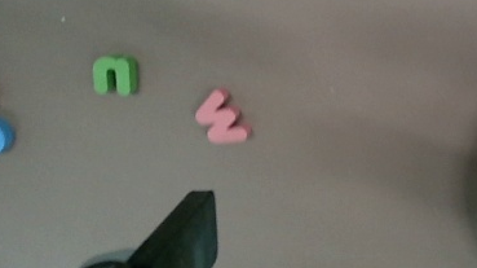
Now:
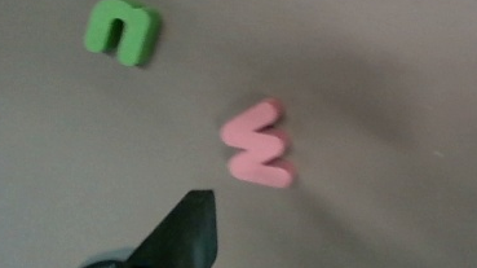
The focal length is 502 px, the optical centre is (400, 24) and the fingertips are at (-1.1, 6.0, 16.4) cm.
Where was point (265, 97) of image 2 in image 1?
[215, 87]
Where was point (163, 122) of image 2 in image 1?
[160, 123]
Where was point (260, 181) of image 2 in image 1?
[230, 141]
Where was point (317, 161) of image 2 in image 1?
[260, 116]
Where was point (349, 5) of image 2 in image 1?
[244, 16]
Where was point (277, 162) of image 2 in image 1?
[236, 125]
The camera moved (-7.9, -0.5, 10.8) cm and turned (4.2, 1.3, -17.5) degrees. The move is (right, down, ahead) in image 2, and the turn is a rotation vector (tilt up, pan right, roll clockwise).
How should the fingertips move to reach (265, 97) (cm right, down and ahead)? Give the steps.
Same point in image 1: (215, 87)
Lens distortion: small
Corrected for the turn = (215, 87) rotated by (-4.2, -1.3, 17.5) degrees = (184, 63)
Shift in x = 184 - 265 = -81 px
Pixels from centre = 184 - 400 = -216 px
Depth = (focal length * move right - pixels from centre * move ahead) / shift = (502 * (-7.9) - (-216) * 10.8) / (-81) = (-3965.8 - (-2332.8)) / (-81) = -1633 / (-81) = 20.2 cm
Right of the camera = (x - centre x) * depth / focal length = (265 - 400) * 20.2 / 502 = -5.4 cm
Down from the camera = (y - centre y) * depth / focal length = (97 - 24) * 20.2 / 502 = 2.9 cm
From the fingertips = (right, down, depth) - fingertips = (-5.4, 2.9, 20.2) - (-1.1, 6.0, 16.4) = (-4.3, -3.1, 3.8) cm
Between the fingers? no
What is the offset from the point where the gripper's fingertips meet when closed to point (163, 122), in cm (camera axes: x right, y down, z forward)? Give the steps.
Same point in image 1: (160, 123)
Lens distortion: small
Corrected for the turn = (160, 123) rotated by (-4.2, -1.3, 17.5) degrees = (118, 82)
Shift in x = 118 - 163 = -45 px
Pixels from centre = 118 - 400 = -282 px
Depth = (focal length * move right - pixels from centre * move ahead) / shift = (502 * (-7.9) - (-282) * 10.8) / (-45) = (-3965.8 - (-3045.6)) / (-45) = -920.2 / (-45) = 20.4 cm
Right of the camera = (x - centre x) * depth / focal length = (163 - 400) * 20.4 / 502 = -9.6 cm
Down from the camera = (y - centre y) * depth / focal length = (122 - 24) * 20.4 / 502 = 4.0 cm
From the fingertips = (right, down, depth) - fingertips = (-9.6, 4.0, 20.4) - (-1.1, 6.0, 16.4) = (-8.5, -2.0, 4.0) cm
Between the fingers? no
